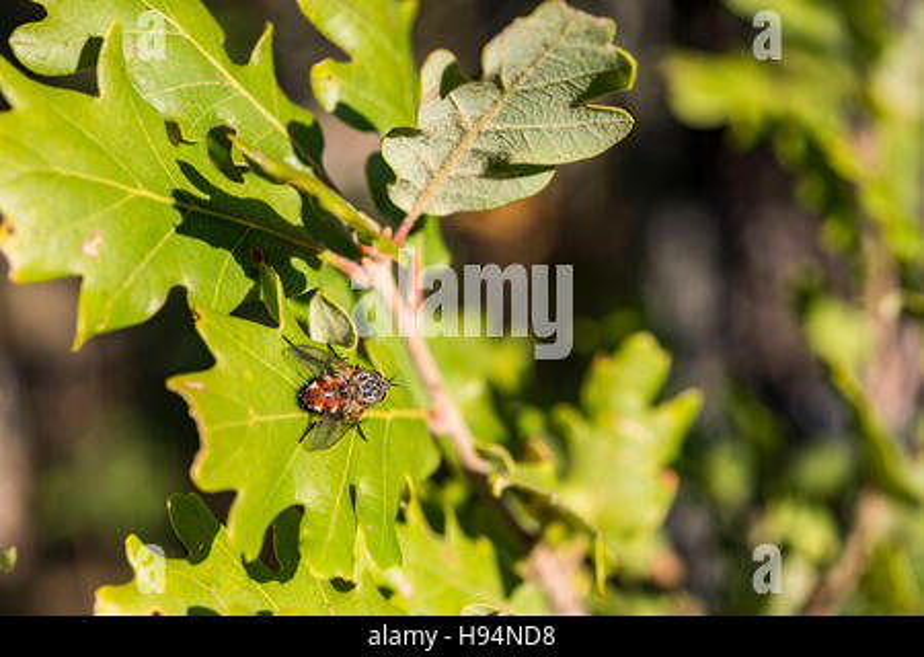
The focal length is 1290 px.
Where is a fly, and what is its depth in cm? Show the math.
Location: (335, 395)
Endpoints: (329, 345), (345, 434)
Apparent span = √((345 − 329)² + (434 − 345)²) = 90 px
Real span ≈ 1.2 cm
Distance from the camera = focal length × real span / apparent span = 1290 × 1.2 / 90 = 17.2 cm
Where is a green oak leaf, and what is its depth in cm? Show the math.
Location: (228, 575)
Endpoints: (101, 588), (397, 610)
Apparent span = √((397 − 101)² + (610 − 588)²) = 297 px
Real span ≈ 3.9 cm
Distance from the camera = focal length × real span / apparent span = 1290 × 3.9 / 297 = 16.9 cm
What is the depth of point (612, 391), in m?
0.238
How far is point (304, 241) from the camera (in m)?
0.172
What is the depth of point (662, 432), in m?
0.238
